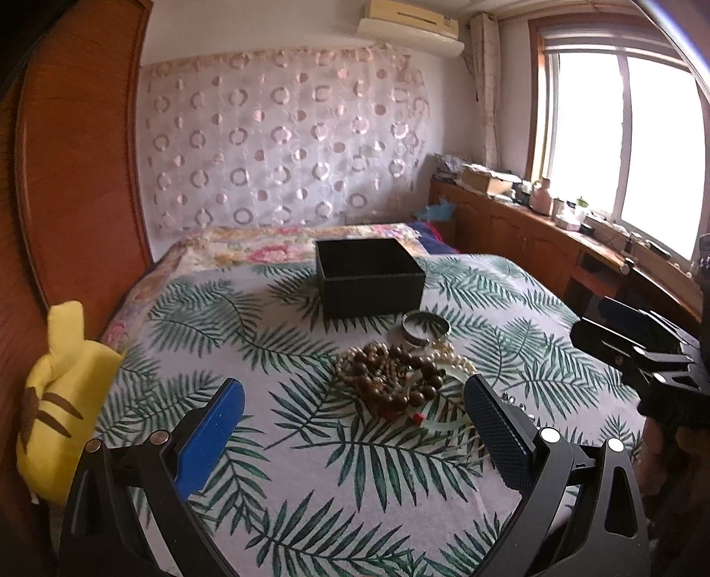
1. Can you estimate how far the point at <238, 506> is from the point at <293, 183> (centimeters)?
213 cm
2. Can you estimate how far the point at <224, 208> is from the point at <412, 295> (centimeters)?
203 cm
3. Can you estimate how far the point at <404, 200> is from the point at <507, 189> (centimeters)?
90 cm
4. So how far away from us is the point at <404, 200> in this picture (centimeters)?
221 cm
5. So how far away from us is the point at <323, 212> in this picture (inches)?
84 in
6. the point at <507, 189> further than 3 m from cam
nope
